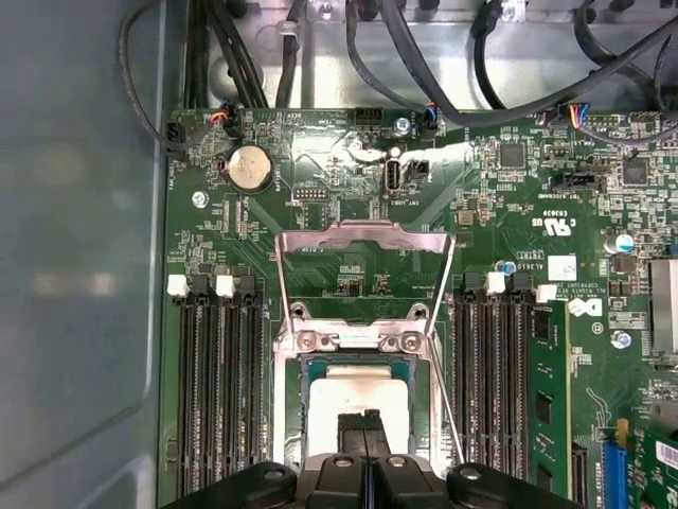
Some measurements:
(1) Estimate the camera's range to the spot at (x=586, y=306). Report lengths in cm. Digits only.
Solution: 19.2
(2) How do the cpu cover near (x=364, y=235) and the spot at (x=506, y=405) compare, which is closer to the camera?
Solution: cpu cover near (x=364, y=235)
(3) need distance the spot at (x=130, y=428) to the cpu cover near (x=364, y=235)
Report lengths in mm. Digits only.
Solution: 125
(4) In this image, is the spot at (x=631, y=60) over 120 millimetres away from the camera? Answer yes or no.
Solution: Yes.
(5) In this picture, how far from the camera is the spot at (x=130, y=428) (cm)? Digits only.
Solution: 17.0
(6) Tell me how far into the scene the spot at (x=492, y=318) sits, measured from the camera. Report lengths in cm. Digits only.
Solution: 18.8
